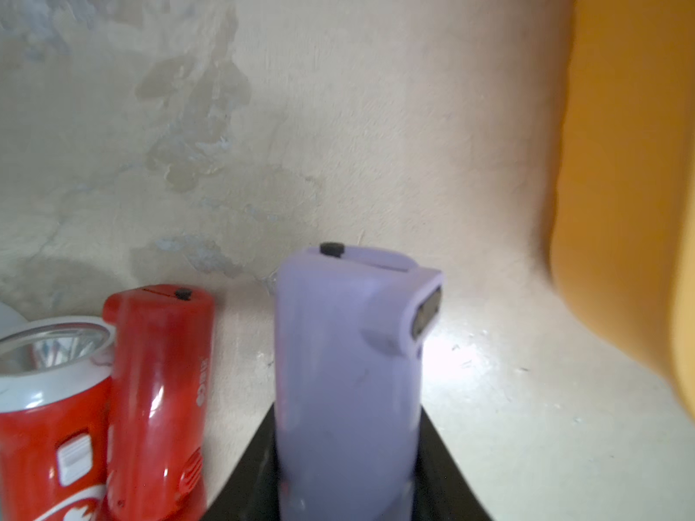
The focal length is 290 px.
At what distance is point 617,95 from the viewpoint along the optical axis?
0.09 m

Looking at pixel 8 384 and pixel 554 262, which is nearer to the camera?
pixel 8 384

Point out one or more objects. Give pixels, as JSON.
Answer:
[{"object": "lilac flashlight", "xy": [344, 361]}]

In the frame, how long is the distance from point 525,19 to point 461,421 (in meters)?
0.18

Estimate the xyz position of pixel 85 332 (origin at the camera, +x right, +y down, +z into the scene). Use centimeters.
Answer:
(-11.2, 2.9, 12.7)

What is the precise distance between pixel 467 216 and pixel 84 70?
175 mm

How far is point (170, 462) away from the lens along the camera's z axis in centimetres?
11.9

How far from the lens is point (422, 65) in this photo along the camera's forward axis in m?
0.12

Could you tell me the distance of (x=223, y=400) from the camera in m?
0.15

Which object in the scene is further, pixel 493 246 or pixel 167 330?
pixel 493 246

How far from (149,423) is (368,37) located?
6.62 inches

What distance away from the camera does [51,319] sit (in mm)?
130

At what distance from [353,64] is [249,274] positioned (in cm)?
9.8

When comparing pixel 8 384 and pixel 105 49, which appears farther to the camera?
pixel 105 49

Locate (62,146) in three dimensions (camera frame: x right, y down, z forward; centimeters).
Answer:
(-12.4, -4.6, 12.7)

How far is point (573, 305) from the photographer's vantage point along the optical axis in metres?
0.12

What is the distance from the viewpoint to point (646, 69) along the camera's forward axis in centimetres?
8.1

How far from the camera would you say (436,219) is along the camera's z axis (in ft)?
0.44
